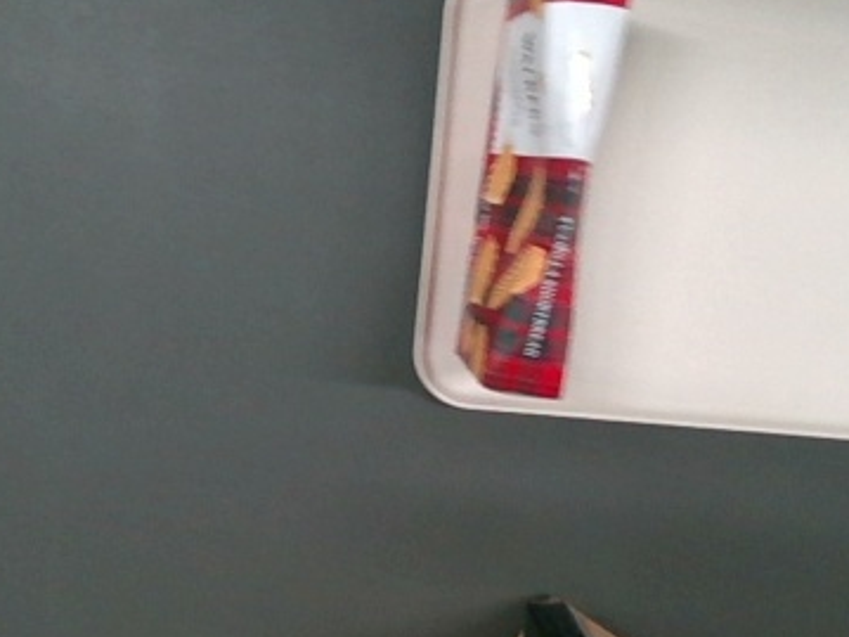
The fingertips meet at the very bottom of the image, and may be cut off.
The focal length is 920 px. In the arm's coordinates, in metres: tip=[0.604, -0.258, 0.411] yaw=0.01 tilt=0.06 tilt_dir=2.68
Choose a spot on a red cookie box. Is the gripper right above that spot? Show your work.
Red cookie box: pixel (540, 192)
Spot straight below the gripper: (327, 313)
Gap right in the image: about 0.110 m
Gap up in the image: about 0.072 m
Image right, in the arm's axes = (cos(yaw), sin(yaw)) = (cos(0.01), sin(0.01)) = (1.000, 0.010)
Image up, in the arm's axes = (-sin(yaw), cos(yaw)) = (-0.010, 1.000)
Move = gap right * image right + gap up * image up = 0.110 * (1.000, 0.010) + 0.072 * (-0.010, 1.000) = (0.109, 0.073) m
New position = tip + move = (0.604, -0.258) + (0.109, 0.073) = (0.713, -0.185) m
Distance to move = sqrt(0.109^2 + 0.073^2) = 0.131 m
Lined up (within 0.02 m)? 0.131 >= 0.02, so no
